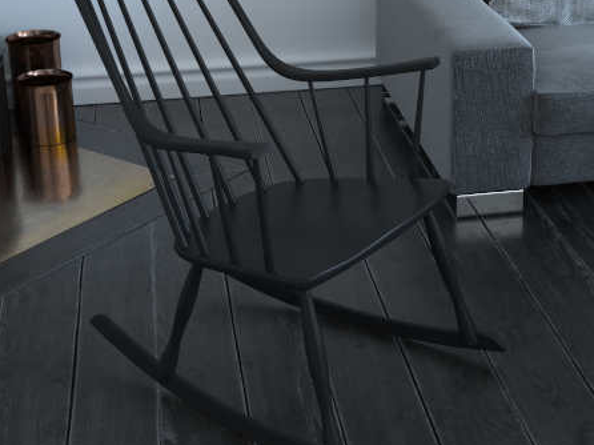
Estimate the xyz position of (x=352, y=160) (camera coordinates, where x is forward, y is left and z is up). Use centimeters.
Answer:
(355, -17, 19)

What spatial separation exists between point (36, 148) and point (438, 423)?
6.02 feet

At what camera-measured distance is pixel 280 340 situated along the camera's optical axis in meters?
2.65

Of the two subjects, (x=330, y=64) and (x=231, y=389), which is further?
(x=330, y=64)

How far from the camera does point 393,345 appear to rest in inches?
103

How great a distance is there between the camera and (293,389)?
8.11 ft

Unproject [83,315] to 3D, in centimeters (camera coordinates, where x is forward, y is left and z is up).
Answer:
(278, 48, -20)

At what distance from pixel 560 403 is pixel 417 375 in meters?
0.30

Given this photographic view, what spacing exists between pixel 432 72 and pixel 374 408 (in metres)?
1.11

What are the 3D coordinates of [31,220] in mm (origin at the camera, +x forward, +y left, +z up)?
(3236, 707, 12)

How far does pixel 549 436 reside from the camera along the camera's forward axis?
2.30 meters

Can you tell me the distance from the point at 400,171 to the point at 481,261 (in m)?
0.60

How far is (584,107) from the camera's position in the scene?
9.88 ft

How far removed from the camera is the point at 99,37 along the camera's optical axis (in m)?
2.25

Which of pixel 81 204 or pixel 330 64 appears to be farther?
pixel 330 64

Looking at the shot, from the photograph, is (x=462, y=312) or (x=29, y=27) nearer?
(x=462, y=312)

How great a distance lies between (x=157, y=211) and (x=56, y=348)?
2.29 feet

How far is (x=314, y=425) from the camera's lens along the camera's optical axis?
236 cm

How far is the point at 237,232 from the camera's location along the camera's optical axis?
2351mm

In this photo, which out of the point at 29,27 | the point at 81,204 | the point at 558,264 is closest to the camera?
the point at 558,264

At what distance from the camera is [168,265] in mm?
2984

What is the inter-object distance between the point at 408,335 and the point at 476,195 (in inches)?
25.5

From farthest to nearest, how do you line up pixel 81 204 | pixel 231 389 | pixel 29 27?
pixel 29 27
pixel 81 204
pixel 231 389
